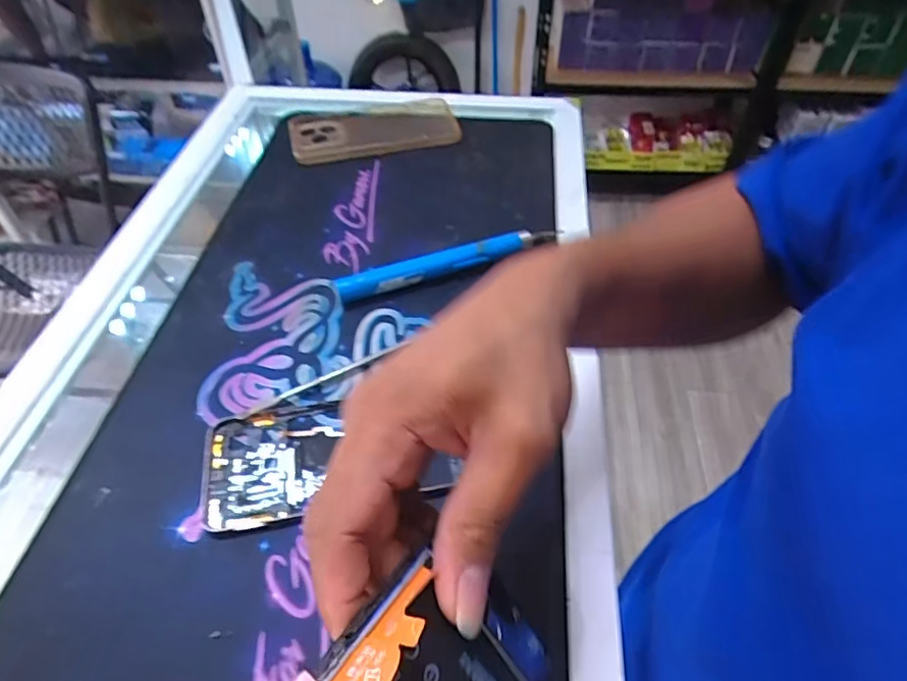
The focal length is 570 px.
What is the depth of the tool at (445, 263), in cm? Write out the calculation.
Edge pixels: (337, 291), (555, 233)
Physical size parallel to the image plane ≈ 17.7 cm
Size in the image = √((555 - 337)² + (291 - 233)²) = 226 px
Distance from the camera = focal length · physical size / size in the image = 570 · 17.7 / 226 = 44.6 cm
